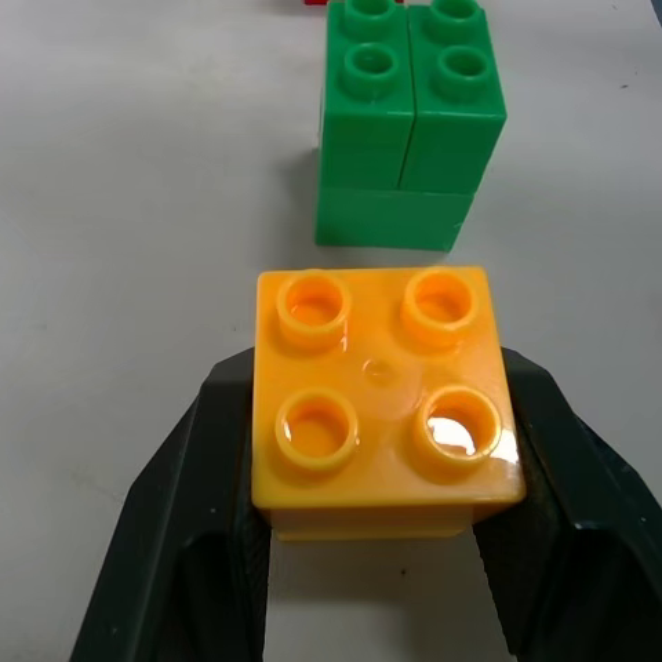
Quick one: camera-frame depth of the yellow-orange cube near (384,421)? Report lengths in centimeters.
7.0cm
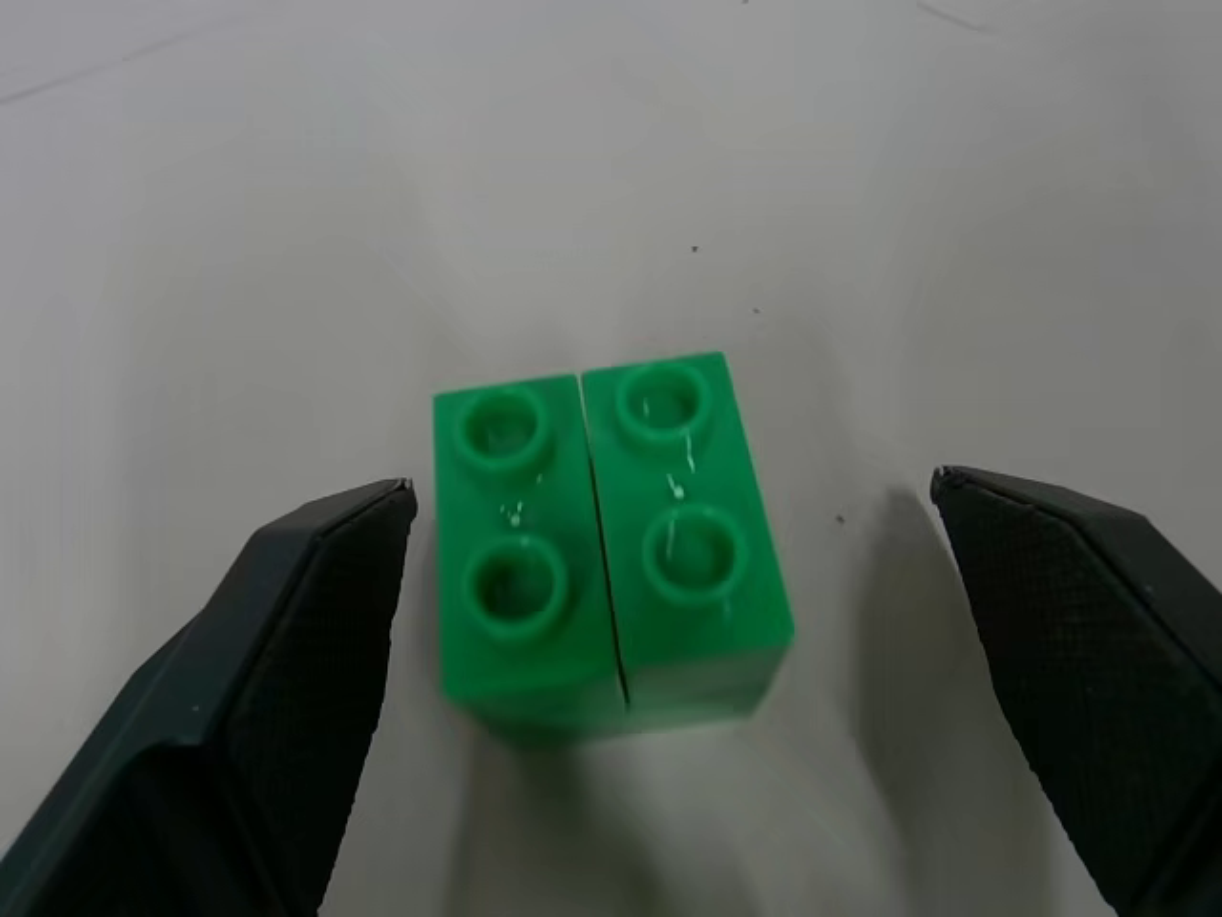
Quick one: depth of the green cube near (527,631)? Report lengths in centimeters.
7.4cm
